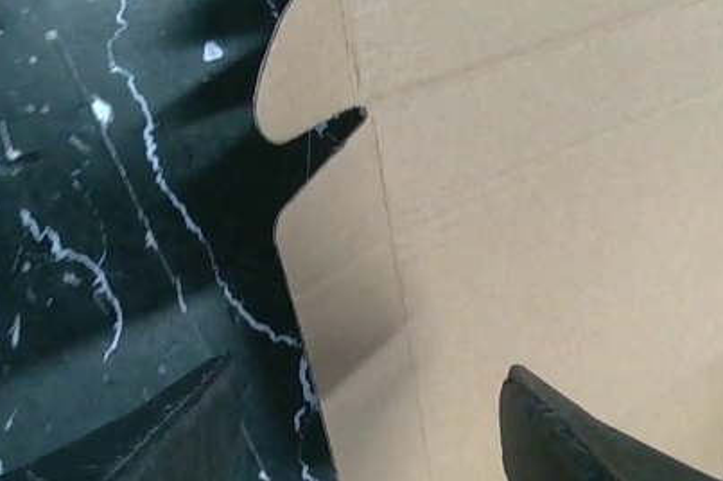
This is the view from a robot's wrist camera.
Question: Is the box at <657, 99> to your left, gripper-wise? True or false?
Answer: False.

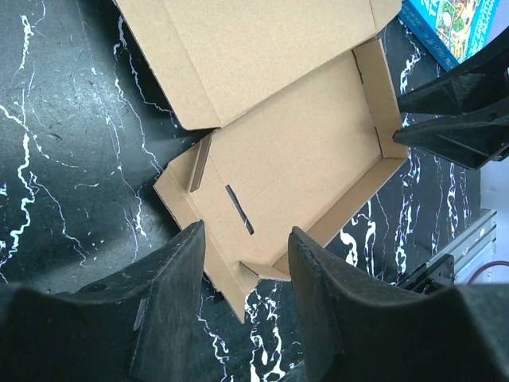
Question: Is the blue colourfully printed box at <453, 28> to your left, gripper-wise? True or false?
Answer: False.

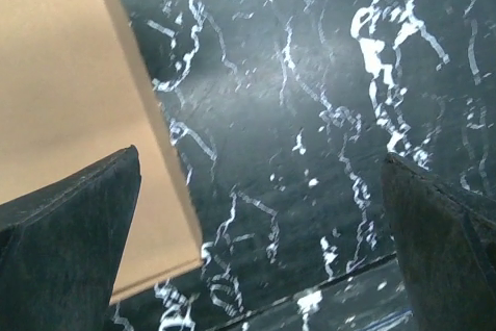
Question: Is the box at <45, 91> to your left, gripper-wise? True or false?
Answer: True.

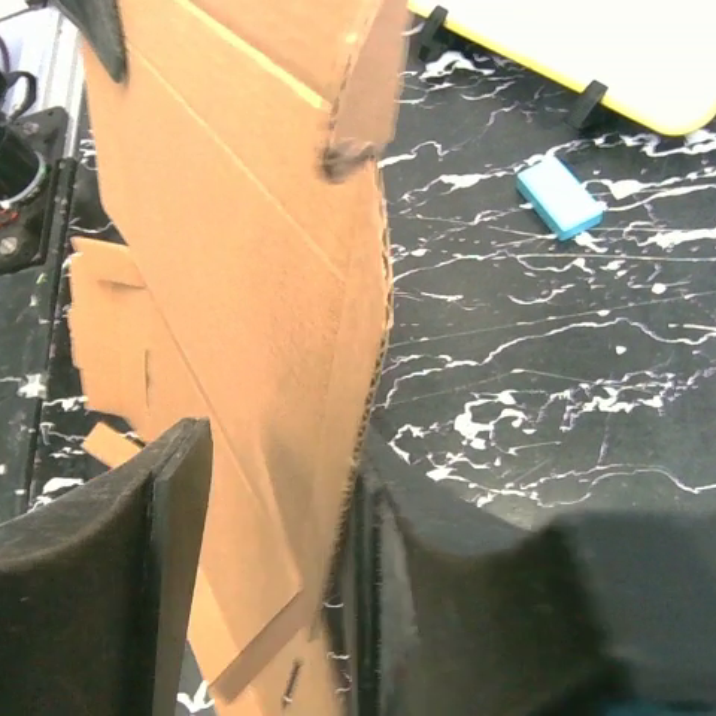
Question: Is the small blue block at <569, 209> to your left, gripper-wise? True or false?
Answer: False.

